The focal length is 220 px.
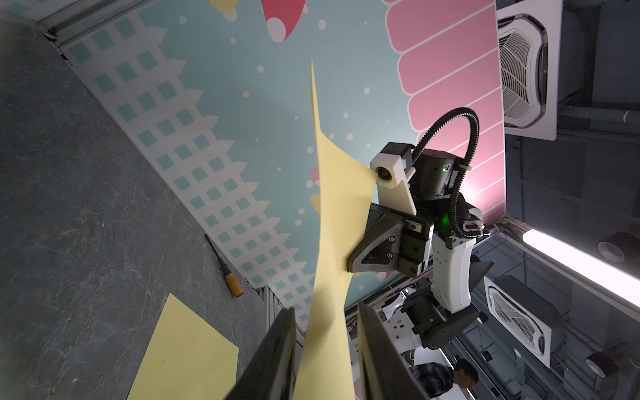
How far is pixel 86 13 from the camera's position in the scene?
0.41 metres

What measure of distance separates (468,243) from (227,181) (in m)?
0.56

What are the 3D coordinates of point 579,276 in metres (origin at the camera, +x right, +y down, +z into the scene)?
(0.757, 0.227, 0.658)

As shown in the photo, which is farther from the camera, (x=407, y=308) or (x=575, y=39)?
(x=575, y=39)

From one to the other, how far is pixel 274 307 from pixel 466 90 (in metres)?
0.86

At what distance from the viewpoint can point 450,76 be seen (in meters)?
0.64

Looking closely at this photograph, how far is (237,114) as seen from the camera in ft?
1.80

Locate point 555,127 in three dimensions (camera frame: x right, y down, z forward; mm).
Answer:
(1721, -461, 1651)

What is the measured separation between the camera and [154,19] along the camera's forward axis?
1.494 feet

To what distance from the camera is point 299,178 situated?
64.0 cm

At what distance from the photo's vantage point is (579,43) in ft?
4.88

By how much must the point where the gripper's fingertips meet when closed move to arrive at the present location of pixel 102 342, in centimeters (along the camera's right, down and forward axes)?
(-24.5, 10.4, 15.2)

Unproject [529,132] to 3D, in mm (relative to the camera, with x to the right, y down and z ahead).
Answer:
(1700, -474, 1835)

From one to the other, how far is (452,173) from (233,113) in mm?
491

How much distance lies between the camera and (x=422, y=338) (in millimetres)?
465

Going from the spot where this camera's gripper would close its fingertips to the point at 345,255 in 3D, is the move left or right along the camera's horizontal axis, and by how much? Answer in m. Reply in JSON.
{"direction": "right", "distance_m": 0.026}

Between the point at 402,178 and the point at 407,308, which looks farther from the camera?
the point at 407,308

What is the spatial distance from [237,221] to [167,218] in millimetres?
214

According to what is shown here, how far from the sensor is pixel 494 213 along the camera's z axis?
2.876 feet

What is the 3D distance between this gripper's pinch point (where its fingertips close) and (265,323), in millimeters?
620

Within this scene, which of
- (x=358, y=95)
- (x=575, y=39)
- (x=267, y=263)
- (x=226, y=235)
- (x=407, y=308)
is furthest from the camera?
(x=575, y=39)

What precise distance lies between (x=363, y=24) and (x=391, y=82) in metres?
0.15

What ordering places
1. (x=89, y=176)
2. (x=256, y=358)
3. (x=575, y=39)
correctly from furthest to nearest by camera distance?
(x=575, y=39) > (x=89, y=176) > (x=256, y=358)

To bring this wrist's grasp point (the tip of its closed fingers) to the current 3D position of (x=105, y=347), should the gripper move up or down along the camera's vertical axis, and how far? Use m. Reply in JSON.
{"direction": "down", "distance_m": 0.109}

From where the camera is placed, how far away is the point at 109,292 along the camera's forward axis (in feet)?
0.91

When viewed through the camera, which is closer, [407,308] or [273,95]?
[407,308]

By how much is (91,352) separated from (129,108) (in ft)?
1.53
